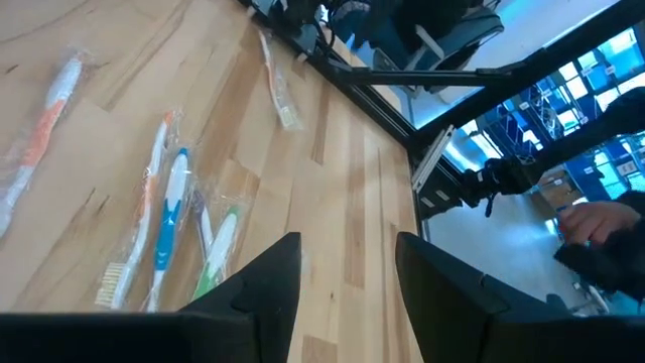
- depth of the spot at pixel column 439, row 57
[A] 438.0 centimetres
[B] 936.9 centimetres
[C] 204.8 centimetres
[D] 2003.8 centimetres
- C
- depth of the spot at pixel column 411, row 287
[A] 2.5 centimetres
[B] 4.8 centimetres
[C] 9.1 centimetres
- C
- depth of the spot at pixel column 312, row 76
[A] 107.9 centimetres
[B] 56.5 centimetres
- B
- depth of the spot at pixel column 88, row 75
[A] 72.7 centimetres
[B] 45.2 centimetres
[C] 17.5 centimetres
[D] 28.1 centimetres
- D
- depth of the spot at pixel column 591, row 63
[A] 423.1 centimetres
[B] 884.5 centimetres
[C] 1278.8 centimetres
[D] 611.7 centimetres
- A
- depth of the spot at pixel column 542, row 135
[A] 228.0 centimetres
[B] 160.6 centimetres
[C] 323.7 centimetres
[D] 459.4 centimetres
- D
